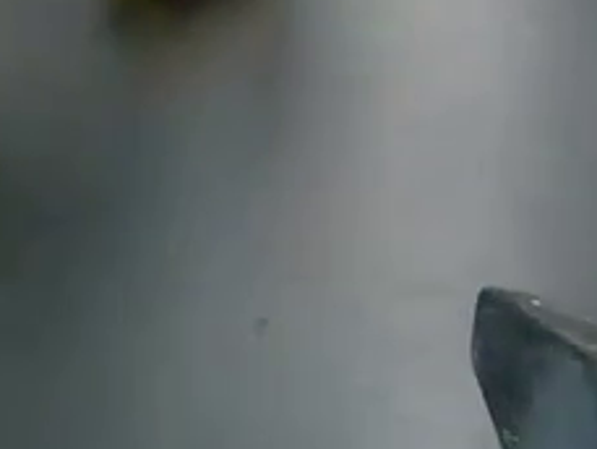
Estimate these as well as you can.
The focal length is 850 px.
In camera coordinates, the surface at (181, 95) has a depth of 36 centimeters.
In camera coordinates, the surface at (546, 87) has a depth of 35 centimeters.
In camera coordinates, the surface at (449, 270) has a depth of 32 centimeters.
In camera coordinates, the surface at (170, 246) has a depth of 32 centimeters.
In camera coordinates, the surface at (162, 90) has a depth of 36 centimeters.
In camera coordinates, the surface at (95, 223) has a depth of 33 centimeters.
